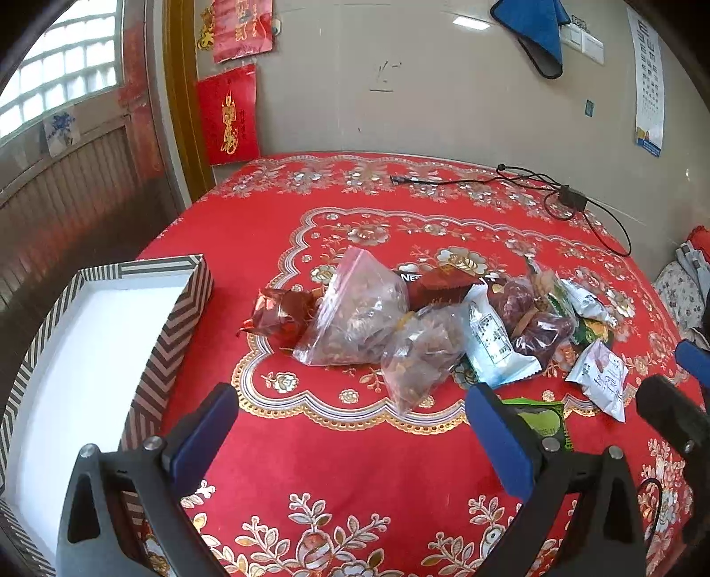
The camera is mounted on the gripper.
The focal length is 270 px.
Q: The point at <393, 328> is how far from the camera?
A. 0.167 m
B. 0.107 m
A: A. 0.167 m
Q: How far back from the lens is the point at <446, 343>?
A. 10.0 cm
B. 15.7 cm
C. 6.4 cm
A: B. 15.7 cm
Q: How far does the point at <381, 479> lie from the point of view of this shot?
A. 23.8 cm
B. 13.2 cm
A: B. 13.2 cm
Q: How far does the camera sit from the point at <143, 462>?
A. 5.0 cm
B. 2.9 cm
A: A. 5.0 cm
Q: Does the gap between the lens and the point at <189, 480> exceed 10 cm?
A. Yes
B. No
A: B. No
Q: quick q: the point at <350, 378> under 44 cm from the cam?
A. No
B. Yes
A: B. Yes
